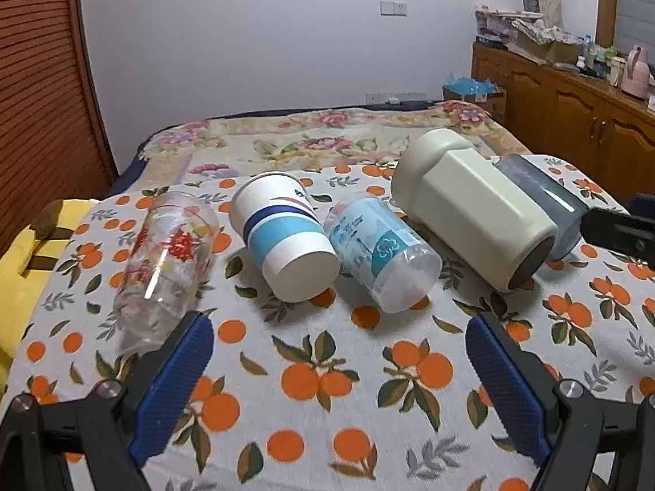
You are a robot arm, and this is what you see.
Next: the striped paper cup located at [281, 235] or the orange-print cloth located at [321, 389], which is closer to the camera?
The orange-print cloth.
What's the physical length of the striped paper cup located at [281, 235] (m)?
About 0.104 metres.
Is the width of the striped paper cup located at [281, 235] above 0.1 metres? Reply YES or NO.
NO.
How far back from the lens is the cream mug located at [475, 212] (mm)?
About 244 millimetres.
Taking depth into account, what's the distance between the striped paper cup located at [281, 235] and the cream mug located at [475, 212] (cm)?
About 14.0 centimetres.
